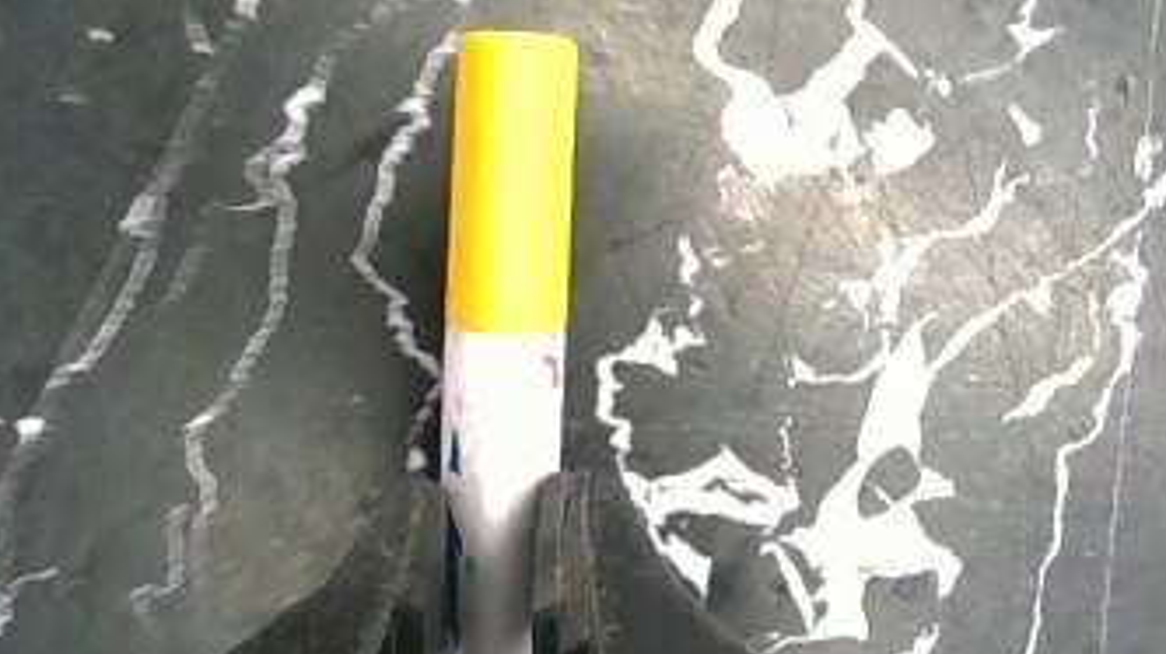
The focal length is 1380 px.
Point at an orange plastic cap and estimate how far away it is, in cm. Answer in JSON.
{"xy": [512, 222], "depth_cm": 13.6}
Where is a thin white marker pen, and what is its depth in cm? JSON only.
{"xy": [498, 410], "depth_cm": 13.9}
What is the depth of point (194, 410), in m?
0.168
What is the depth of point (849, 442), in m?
0.169
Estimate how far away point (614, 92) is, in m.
0.164
